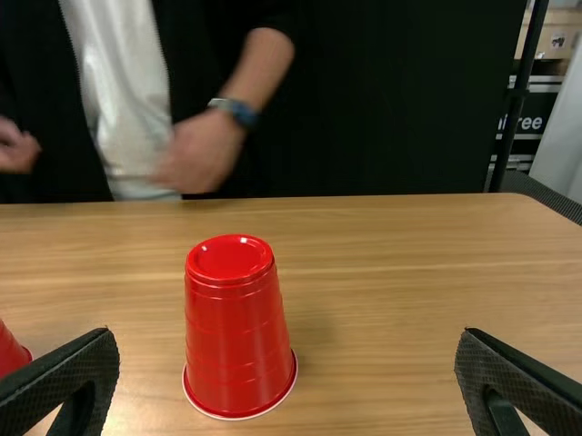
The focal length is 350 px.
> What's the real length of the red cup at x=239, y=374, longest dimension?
13.6 cm
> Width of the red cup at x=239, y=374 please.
7.3 cm
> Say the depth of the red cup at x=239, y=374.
24.9 cm
